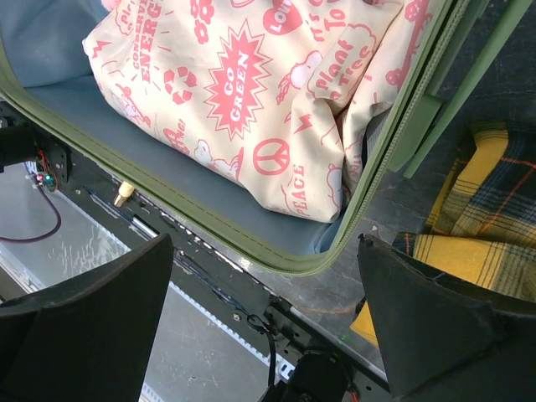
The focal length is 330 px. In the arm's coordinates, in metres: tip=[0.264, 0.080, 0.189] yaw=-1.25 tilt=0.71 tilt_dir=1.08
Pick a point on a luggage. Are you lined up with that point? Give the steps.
Luggage: pixel (47, 81)
Spot straight below the gripper: (334, 180)
Offset right in the image ≈ -0.350 m
Offset up in the image ≈ 0.057 m
Image right, in the arm's axes = (cos(yaw), sin(yaw)) = (cos(-1.25), sin(-1.25)) = (0.315, -0.949)
Image up, in the arm's axes = (-sin(yaw), cos(yaw)) = (0.949, 0.315)
Move = offset right × image right + offset up × image up = -0.350 × (0.315, -0.949) + 0.057 × (0.949, 0.315) = (-0.056, 0.350) m
Target = tip + move = (0.264, 0.080) + (-0.056, 0.350) = (0.208, 0.430) m
Length of the move = √((-0.056)² + 0.350²) = 0.354 m
Lined up (within 0.02 m)? 0.354 ≥ 0.02, so no
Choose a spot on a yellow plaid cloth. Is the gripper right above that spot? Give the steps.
Yellow plaid cloth: pixel (479, 238)
Spot straight below the gripper: (334, 180)
Offset right in the image ≈ 0.097 m
Offset up in the image ≈ -0.044 m
Image right, in the arm's axes = (cos(yaw), sin(yaw)) = (cos(-1.25), sin(-1.25)) = (0.315, -0.949)
Image up, in the arm's axes = (-sin(yaw), cos(yaw)) = (0.949, 0.315)
Move = offset right × image right + offset up × image up = 0.097 × (0.315, -0.949) + (-0.044) × (0.949, 0.315) = (-0.011, -0.106) m
Target = tip + move = (0.264, 0.080) + (-0.011, -0.106) = (0.253, -0.026) m
Length of the move = √((-0.011)² + (-0.106)²) = 0.107 m
Lined up (within 0.02 m)? 0.107 ≥ 0.02, so no
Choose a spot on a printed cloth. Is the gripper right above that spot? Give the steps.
Printed cloth: pixel (266, 90)
Spot straight below the gripper: (334, 180)
Offset right in the image ≈ -0.057 m
Offset up in the image ≈ 0.058 m
Image right, in the arm's axes = (cos(yaw), sin(yaw)) = (cos(-1.25), sin(-1.25)) = (0.315, -0.949)
Image up, in the arm's axes = (-sin(yaw), cos(yaw)) = (0.949, 0.315)
Move = offset right × image right + offset up × image up = -0.057 × (0.315, -0.949) + 0.058 × (0.949, 0.315) = (0.037, 0.072) m
Target = tip + move = (0.264, 0.080) + (0.037, 0.072) = (0.301, 0.152) m
Length of the move = √(0.037² + 0.072²) = 0.081 m
Lined up (within 0.02 m)? 0.081 ≥ 0.02, so no
